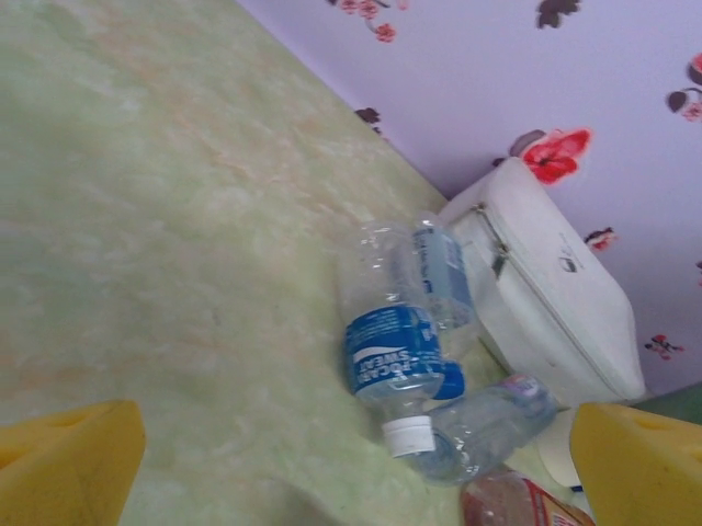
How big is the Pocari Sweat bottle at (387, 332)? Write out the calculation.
Physical size ≈ 15.9 cm
Opposite edges: (366, 223), (412, 452)
Size in the image = √((412 − 366)² + (452 − 223)²) = 234 px
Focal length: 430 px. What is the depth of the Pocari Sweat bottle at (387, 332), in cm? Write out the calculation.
Depth = focal length × physical size / size in the image = 430 × 15.9 / 234 = 29.2 cm
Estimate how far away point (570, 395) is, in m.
0.422
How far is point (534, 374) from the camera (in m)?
0.403
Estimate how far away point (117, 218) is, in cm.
25.0
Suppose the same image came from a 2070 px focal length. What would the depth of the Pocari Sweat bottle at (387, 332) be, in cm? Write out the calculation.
Depth = focal length × physical size / size in the image = 2070 × 15.9 / 234 = 140.7 cm
